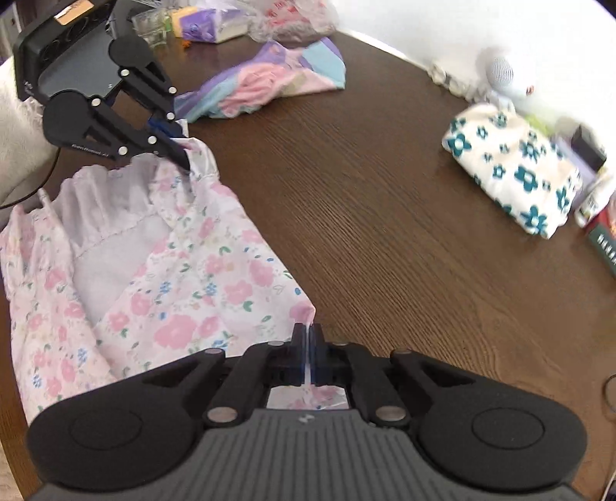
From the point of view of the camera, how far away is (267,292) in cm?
17.7

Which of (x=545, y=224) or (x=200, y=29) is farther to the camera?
(x=200, y=29)

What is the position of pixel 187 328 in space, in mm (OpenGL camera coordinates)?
(-80, -44, -175)

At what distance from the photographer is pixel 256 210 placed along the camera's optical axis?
23.4 centimetres

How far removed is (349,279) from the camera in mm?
207

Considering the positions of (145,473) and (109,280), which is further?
(109,280)

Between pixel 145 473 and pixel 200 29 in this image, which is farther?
pixel 200 29

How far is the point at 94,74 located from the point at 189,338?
229 mm

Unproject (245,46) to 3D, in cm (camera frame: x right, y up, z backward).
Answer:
(-12.5, 42.8, -44.5)

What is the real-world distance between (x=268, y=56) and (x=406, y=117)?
256 mm

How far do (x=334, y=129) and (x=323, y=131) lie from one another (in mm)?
14

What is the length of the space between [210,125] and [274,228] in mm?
175

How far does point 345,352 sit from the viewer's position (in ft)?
0.31

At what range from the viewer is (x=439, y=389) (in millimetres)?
61

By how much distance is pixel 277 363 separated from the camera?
9.6 cm

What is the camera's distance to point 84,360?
142mm

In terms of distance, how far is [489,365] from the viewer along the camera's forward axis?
0.17 meters
